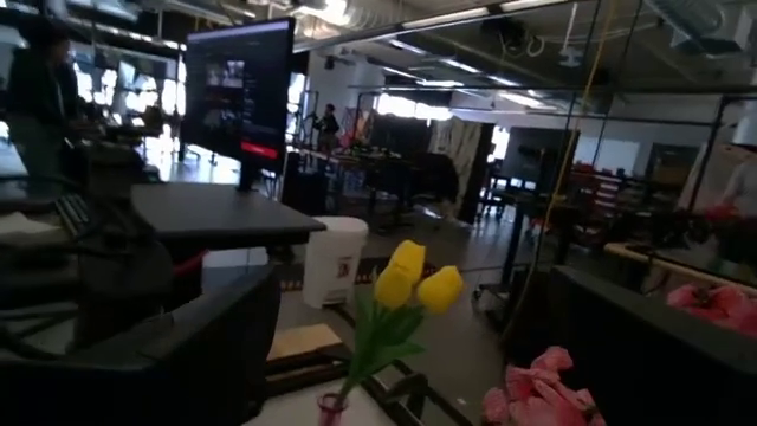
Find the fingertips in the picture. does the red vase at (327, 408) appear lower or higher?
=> lower
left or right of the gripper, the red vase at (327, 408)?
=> left
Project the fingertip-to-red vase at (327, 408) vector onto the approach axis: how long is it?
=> approximately 0.223 m
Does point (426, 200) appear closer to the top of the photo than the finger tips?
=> yes
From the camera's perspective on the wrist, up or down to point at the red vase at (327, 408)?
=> down
